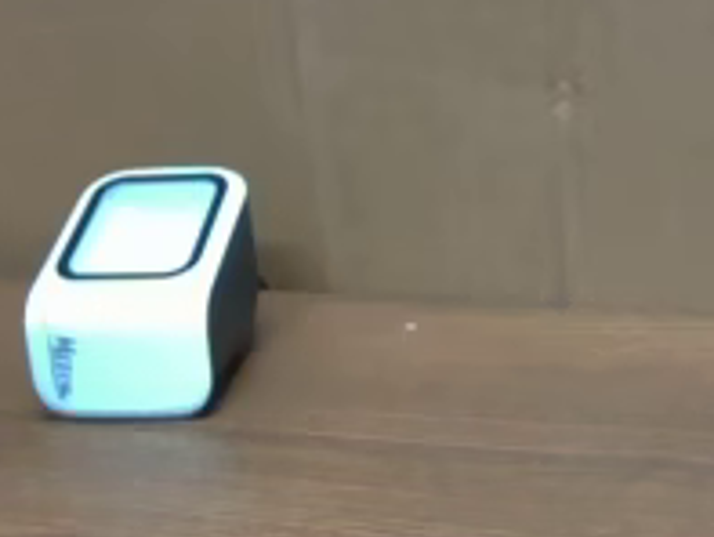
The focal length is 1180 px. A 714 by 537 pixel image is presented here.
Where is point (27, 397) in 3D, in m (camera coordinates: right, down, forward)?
(-0.164, 0.067, 0.622)

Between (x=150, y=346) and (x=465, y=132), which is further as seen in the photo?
(x=465, y=132)

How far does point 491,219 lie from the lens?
2.153ft

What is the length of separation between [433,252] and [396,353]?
0.279 ft

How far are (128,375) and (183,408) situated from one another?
2.9 cm

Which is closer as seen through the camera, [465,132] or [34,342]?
[34,342]

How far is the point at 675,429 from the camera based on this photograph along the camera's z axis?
0.506m

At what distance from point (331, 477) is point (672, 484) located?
0.145m

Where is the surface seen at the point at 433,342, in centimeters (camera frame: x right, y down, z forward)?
(4.2, 4.0, 62.7)

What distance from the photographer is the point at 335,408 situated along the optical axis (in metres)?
0.571

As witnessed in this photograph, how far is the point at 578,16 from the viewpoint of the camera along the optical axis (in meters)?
0.595

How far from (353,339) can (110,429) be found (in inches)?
5.48

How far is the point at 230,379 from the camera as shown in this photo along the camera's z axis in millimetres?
611

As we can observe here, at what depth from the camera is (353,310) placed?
0.684 meters

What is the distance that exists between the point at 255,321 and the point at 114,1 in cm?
20.7

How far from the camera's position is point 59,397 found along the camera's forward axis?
0.583 meters

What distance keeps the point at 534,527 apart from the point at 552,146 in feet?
0.802

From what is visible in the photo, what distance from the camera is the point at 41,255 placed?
809 millimetres

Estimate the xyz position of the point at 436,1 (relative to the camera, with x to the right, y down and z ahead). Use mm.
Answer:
(44, -138, 625)

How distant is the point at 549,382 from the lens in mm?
568
